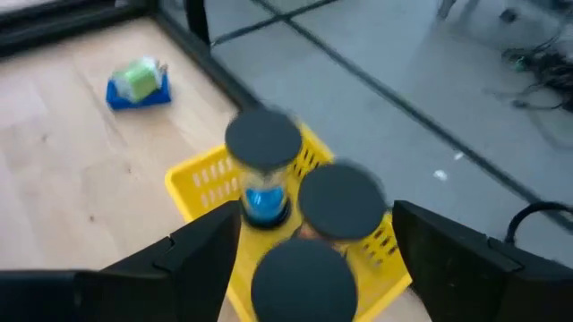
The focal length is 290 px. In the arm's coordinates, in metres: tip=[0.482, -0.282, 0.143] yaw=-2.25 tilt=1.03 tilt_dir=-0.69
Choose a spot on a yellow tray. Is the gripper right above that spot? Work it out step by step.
Yellow tray: pixel (201, 182)
Spot straight below the gripper: (308, 244)
Error right in the image: about -0.074 m
Error up in the image: about 0.071 m
Image right, in the arm's axes = (cos(yaw), sin(yaw)) = (cos(-2.25), sin(-2.25)) = (-0.628, -0.778)
Image up, in the arm's axes = (-sin(yaw), cos(yaw)) = (0.778, -0.628)
Move = error right * image right + error up * image up = -0.074 * (-0.628, -0.778) + 0.071 * (0.778, -0.628) = (0.102, 0.013) m
New position = tip + move = (0.482, -0.282) + (0.102, 0.013) = (0.584, -0.269) m
Length of the move = sqrt(0.102^2 + 0.013^2) = 0.103 m
Lined up (within 0.02 m)? 0.103 >= 0.02, so no
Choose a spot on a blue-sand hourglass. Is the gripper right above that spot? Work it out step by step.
Blue-sand hourglass: pixel (263, 139)
Spot straight below the gripper: (308, 244)
Error right in the image: about -0.024 m
Error up in the image: about 0.062 m
Image right, in the arm's axes = (cos(yaw), sin(yaw)) = (cos(-2.25), sin(-2.25)) = (-0.628, -0.778)
Image up, in the arm's axes = (-sin(yaw), cos(yaw)) = (0.778, -0.628)
Move = error right * image right + error up * image up = -0.024 * (-0.628, -0.778) + 0.062 * (0.778, -0.628) = (0.063, -0.020) m
New position = tip + move = (0.482, -0.282) + (0.063, -0.020) = (0.545, -0.302) m
Length of the move = sqrt(0.063^2 + (-0.020)^2) = 0.066 m
Lined up (within 0.02 m)? 0.066 >= 0.02, so no
